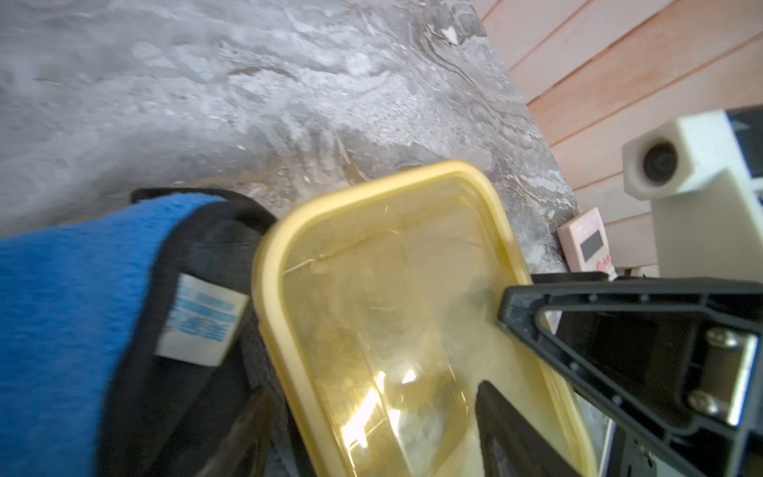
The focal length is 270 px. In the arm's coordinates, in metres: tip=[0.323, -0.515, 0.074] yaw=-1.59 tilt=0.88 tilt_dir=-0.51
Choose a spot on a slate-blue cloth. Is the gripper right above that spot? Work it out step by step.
Slate-blue cloth: pixel (75, 274)
Spot straight below the gripper: (321, 372)
Error right in the picture: about -0.090 m
Error up in the picture: about 0.036 m
Picture right, in the arm's axes = (cos(yaw), sin(yaw)) = (cos(-1.59), sin(-1.59)) = (-0.019, -1.000)
Picture up, in the arm's axes = (-sin(yaw), cos(yaw)) = (1.000, -0.019)
Move = error right * picture right + error up * picture up = -0.090 * (-0.019, -1.000) + 0.036 * (1.000, -0.019) = (0.038, 0.089) m
Target = tip + move = (0.323, -0.515) + (0.038, 0.089) = (0.361, -0.426) m
Distance to move = sqrt(0.038^2 + 0.089^2) = 0.097 m
Lined up (within 0.02 m)? 0.097 >= 0.02, so no
